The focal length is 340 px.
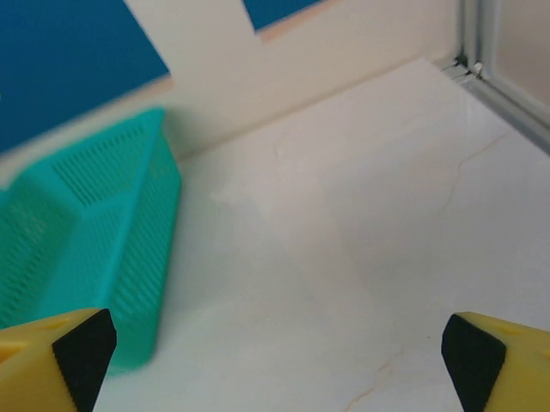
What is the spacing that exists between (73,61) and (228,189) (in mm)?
256

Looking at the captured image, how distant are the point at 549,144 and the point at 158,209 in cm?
40.8

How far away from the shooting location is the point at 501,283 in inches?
9.84

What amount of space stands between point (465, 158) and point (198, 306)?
30.8 cm

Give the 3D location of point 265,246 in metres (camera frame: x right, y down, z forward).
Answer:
(-0.008, 0.044, 0.362)

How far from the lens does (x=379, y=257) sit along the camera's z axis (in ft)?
0.993

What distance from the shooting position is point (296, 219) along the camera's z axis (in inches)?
14.55

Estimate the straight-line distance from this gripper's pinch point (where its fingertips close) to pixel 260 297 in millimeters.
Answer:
236

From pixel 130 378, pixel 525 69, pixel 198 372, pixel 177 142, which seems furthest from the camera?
pixel 177 142

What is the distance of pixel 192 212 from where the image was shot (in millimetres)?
448

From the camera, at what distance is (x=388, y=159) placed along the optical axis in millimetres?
375

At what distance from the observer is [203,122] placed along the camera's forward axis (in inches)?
20.05

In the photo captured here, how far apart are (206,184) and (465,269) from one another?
33.5 cm

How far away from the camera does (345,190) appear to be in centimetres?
36.9

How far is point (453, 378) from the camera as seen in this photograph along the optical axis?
0.090 meters

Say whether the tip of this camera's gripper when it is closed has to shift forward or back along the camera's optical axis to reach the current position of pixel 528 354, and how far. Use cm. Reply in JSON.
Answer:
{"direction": "back", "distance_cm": 2.6}

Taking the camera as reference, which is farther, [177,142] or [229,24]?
[177,142]

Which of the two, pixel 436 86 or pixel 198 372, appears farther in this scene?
pixel 436 86

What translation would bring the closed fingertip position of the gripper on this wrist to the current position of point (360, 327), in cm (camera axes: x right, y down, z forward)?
(6.8, 6.4, 17.5)

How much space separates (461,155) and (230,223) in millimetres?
260

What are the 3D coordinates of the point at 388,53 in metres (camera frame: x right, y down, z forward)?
(0.161, -0.214, 0.471)

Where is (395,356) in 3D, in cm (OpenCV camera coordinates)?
(9.0, 11.1, 24.6)

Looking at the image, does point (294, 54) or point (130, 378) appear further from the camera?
point (294, 54)

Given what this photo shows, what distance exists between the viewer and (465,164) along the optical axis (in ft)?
1.087

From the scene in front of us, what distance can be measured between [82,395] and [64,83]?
1.572ft

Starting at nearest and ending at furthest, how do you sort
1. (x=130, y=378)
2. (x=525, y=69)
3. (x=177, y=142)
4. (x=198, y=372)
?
(x=198, y=372) → (x=130, y=378) → (x=525, y=69) → (x=177, y=142)

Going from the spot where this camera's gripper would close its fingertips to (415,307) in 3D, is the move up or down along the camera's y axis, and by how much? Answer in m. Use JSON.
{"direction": "down", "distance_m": 0.046}
